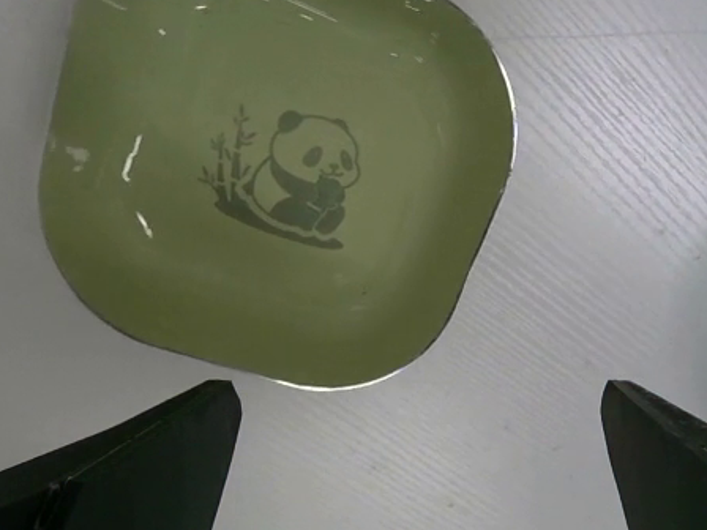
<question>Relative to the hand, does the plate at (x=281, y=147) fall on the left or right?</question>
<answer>left</answer>
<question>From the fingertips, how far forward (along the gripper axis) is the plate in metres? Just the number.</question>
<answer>0.115</answer>
